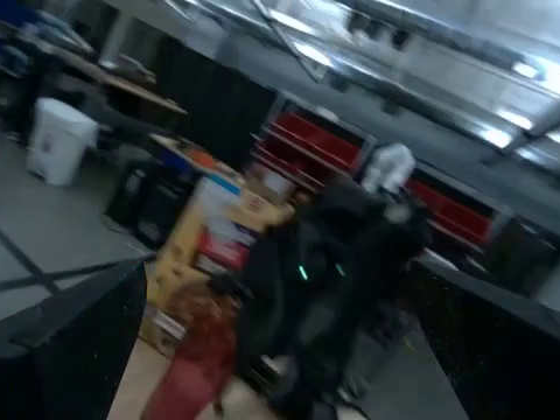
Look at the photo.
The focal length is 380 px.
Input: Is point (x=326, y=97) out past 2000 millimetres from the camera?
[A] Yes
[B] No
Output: A
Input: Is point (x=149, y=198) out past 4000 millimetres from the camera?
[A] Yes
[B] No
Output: B
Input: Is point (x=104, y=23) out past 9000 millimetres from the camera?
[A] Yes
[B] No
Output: B
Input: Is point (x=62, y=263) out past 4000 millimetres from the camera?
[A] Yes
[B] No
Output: B
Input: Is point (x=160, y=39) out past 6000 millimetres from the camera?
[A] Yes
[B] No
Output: B
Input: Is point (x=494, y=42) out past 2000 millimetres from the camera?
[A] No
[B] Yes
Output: B
